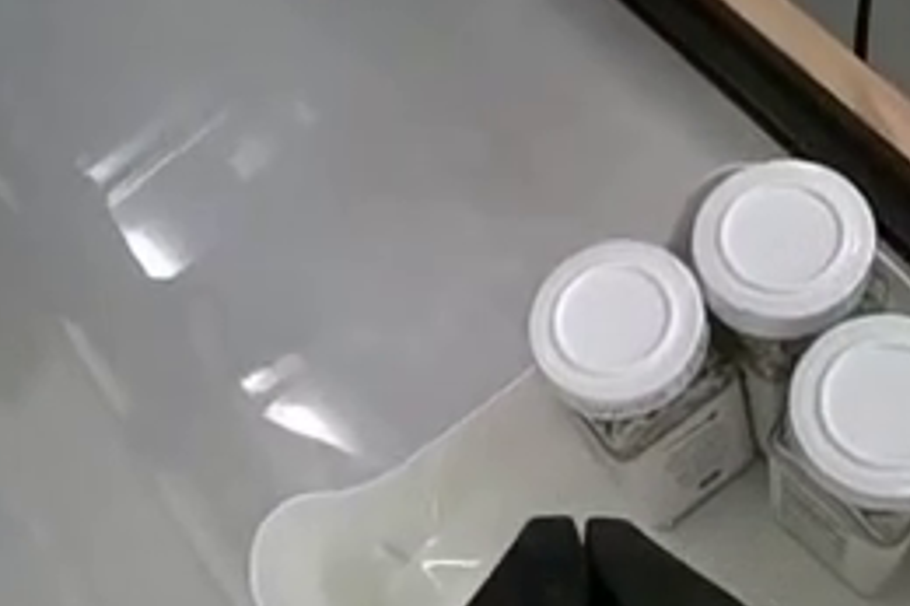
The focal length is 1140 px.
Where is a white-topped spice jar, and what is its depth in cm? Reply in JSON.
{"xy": [785, 222], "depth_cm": 29.1}
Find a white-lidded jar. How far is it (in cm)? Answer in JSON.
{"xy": [887, 436], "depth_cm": 26.5}
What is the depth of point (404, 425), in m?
0.43
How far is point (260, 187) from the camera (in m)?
0.48
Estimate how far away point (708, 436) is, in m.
0.33
